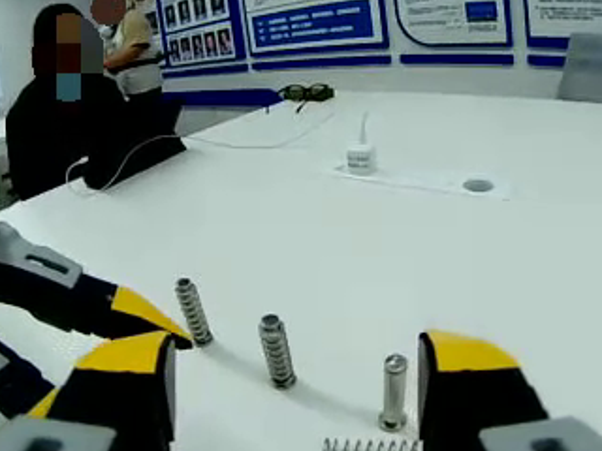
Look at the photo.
Query: In terms of depth, which comes first from the camera: point (397, 288) or point (145, 373)? Answer in JSON.
Result: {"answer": "point (145, 373)"}
Query: what is distance of the bare pin at (396, 391) to the camera
Measure in mm. No need to be exact. Answer in JSON.
Result: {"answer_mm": 191}
Query: How far away does point (200, 171) sit from the point where this was shot? Measure in mm. No need to be exact. Answer in JSON.
Result: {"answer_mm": 667}
Query: Can you tell me whether point (204, 119) or point (390, 203) is closer to the camera? Answer in JSON.
Result: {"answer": "point (390, 203)"}
Query: Measure how far point (200, 386) and the bare pin at (396, 391) are from each other. Measure in mm. No need to be exact. Answer in JSON.
Result: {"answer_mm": 136}
Query: Does point (360, 42) appear deeper in the image than point (200, 386)? Answer in JSON.
Result: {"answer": true}
